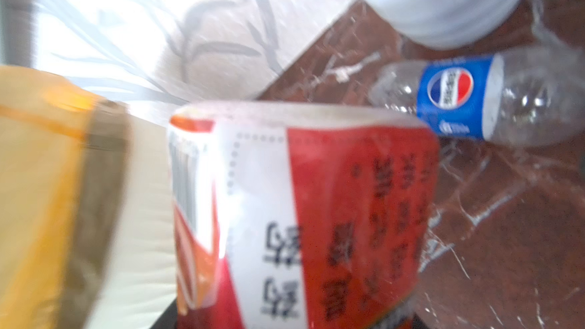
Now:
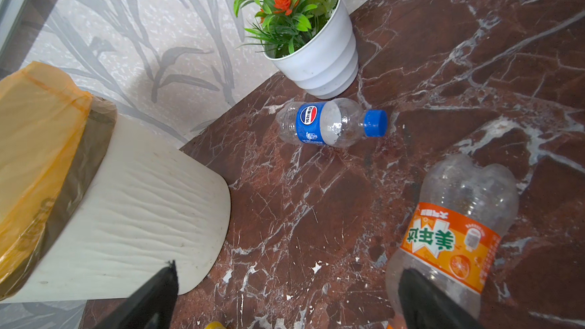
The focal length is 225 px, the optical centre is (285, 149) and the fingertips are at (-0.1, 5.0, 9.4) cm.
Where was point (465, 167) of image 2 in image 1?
out of view
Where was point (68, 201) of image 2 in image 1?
[77, 297]
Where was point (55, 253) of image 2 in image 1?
out of view
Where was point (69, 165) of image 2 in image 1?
[63, 242]
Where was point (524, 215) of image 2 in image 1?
out of view
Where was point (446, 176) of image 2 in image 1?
out of view
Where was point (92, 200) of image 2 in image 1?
[116, 282]
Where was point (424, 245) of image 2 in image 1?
out of view
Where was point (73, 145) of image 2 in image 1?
[64, 205]
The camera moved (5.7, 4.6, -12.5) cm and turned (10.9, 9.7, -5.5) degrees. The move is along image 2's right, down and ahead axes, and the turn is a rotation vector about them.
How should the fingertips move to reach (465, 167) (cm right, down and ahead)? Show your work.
In image 1: out of view, so can't triangulate
Depth by eye: about 17.7 cm
Right of the camera = (x - centre x) * depth / focal length = (465 - 285) * 17.7 / 225 = 14.2 cm
Down from the camera = (y - centre y) * depth / focal length = (167 - 149) * 17.7 / 225 = 1.4 cm
From the fingertips = (right, down, depth) - fingertips = (14.2, 1.4, 17.7) - (-0.1, 5.0, 9.4) = (14.3, -3.6, 8.3) cm
Would closing now pinch that exact spot? no
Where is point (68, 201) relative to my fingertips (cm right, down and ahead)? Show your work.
In image 1: (77, 297)
Lens distortion: small
With the camera's turn undone = (77, 297) rotated by (-10.9, -9.7, 5.5) degrees = (-84, 383)
Disparity in y = 383 - 201 = 182 px
Pixels from centre = 383 - 149 = 234 px
Depth = (focal length * move down - pixels from centre * move ahead) / disparity = (225 * 4.6 - 234 * (-12.5)) / 182 = (1035 - (-2925)) / 182 = 3960 / 182 = 21.8 cm
Right of the camera: about -21.0 cm
Down from the camera: about 4.7 cm
From the fingertips = (right, down, depth) - fingertips = (-21.0, 4.7, 21.8) - (-0.1, 5.0, 9.4) = (-20.9, -0.3, 12.4) cm
Would closing now pinch that exact spot? no
